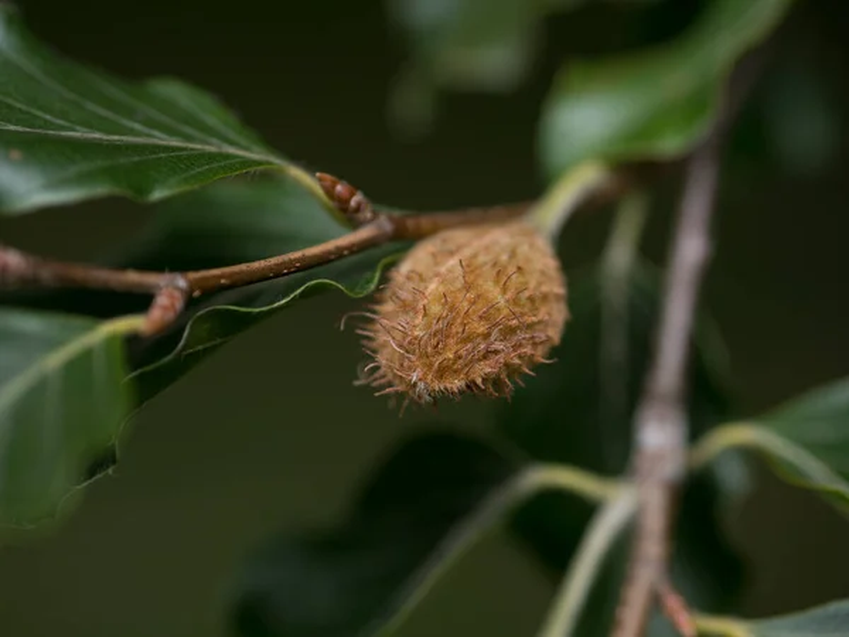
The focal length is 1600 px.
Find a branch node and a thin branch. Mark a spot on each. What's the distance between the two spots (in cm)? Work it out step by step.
Branch node: pixel (166, 305), depth ≈ 14.1 cm
Thin branch: pixel (668, 398), depth ≈ 19.0 cm
Difference across the image ≈ 5.3 cm
Depth difference = 19.0 - 14.1 = 4.9 cm
Distance = √(difference across the image² + depth difference²) = √(5.3² + 4.9²) = 7.2 cm
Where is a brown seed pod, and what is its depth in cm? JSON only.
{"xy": [466, 313], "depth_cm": 14.5}
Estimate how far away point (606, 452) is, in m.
0.210
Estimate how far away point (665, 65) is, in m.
0.197
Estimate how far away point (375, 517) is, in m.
0.198
